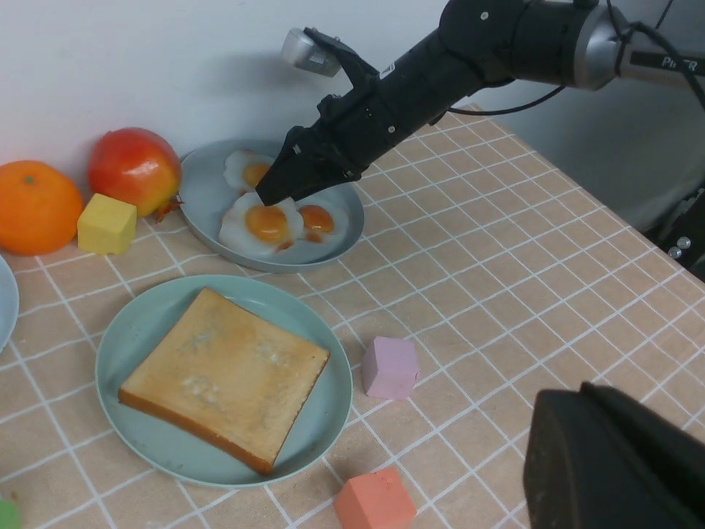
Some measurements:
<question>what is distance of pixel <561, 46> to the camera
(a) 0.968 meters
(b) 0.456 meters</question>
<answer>(b)</answer>
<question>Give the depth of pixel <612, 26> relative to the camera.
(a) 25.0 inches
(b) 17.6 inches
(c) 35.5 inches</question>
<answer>(b)</answer>
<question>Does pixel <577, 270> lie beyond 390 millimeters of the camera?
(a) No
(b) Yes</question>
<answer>(b)</answer>
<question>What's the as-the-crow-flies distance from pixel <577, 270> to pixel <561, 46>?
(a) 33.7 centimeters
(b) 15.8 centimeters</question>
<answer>(a)</answer>
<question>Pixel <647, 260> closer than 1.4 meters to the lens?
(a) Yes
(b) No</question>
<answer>(a)</answer>
